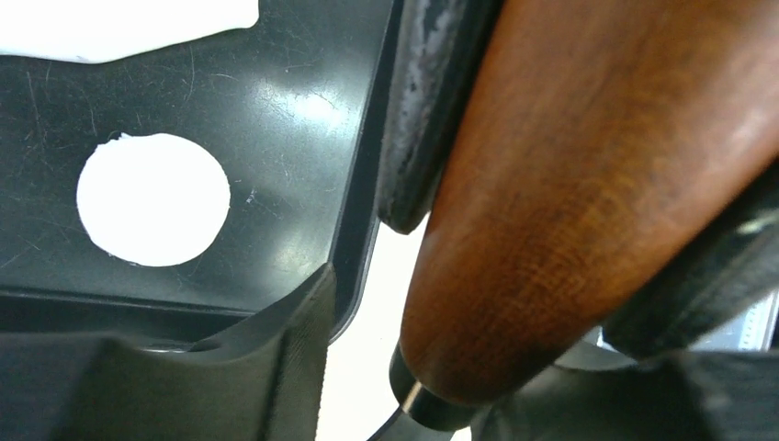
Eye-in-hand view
Best lateral move for the gripper to clear the black tray at [258, 91]: right.
Direction to move the gripper sideways, toward the dough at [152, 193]: left.
The vertical direction in the picture that takes the dough to the black tray at [258, 91] is up.
